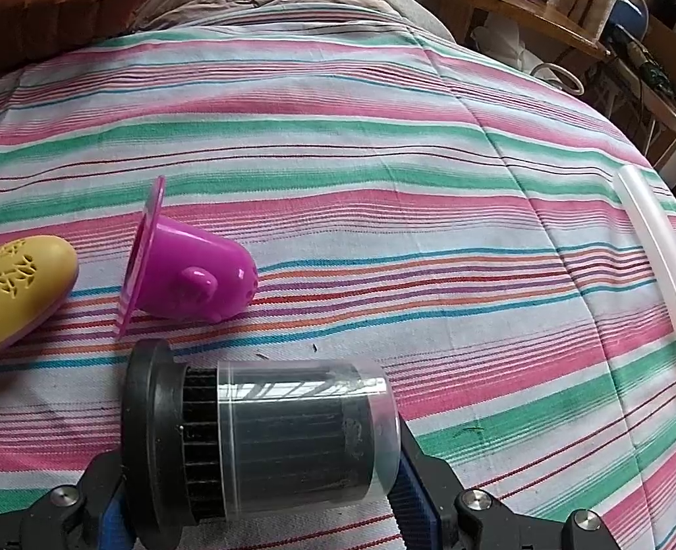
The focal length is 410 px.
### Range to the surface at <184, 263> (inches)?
About 4.7 in.

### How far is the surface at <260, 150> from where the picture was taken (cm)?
About 20.0 cm from the camera.

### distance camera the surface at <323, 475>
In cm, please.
It's about 8.5 cm away.

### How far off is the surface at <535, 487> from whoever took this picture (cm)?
Roughly 13.3 cm from the viewpoint.

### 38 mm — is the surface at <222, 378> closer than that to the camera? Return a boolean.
false

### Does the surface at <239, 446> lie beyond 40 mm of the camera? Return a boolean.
true

